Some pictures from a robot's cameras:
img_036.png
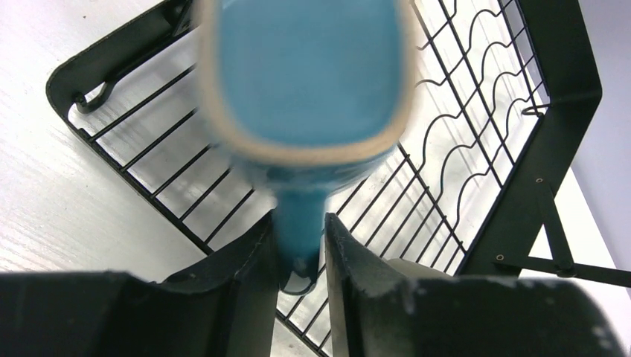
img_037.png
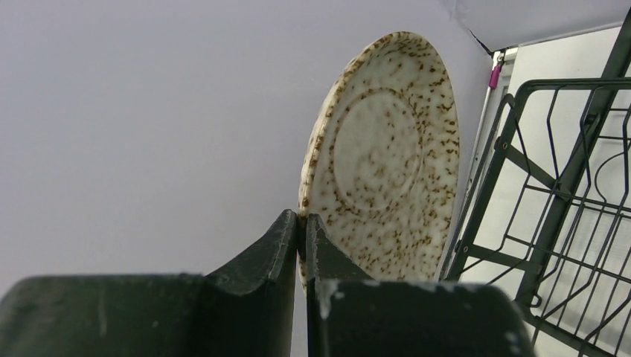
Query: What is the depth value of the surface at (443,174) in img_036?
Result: ~11.9 inches
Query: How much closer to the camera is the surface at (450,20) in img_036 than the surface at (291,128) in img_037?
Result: 2.7 inches
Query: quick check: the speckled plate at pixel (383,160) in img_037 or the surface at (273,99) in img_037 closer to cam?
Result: the speckled plate at pixel (383,160) in img_037
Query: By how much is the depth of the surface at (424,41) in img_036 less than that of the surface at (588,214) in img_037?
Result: 4.6 inches
